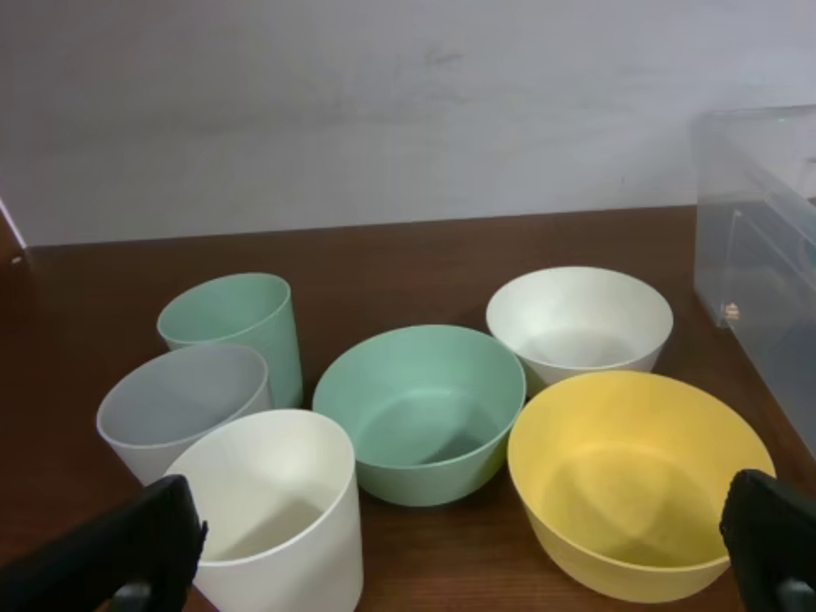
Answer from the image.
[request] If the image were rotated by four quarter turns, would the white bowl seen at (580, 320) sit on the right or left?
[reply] Right
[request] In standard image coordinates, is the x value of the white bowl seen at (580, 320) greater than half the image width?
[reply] Yes
